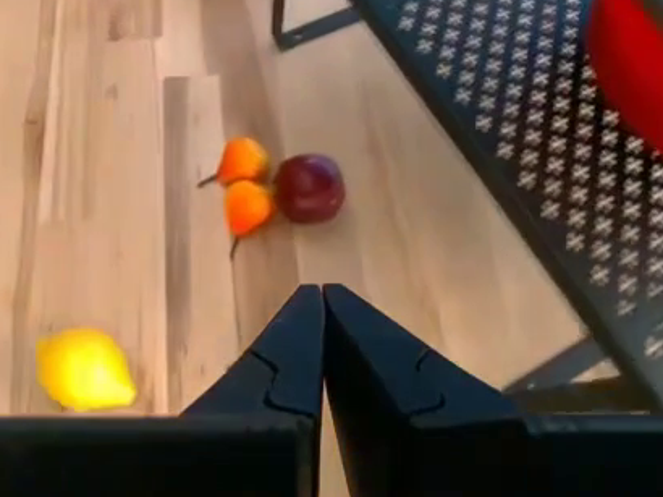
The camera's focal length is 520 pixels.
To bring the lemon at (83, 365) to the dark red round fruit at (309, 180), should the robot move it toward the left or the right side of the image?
right
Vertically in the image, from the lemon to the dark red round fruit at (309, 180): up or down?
up
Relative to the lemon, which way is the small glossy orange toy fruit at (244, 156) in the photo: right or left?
right
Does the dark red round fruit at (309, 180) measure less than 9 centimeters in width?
yes
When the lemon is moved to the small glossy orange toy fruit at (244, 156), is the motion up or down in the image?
up
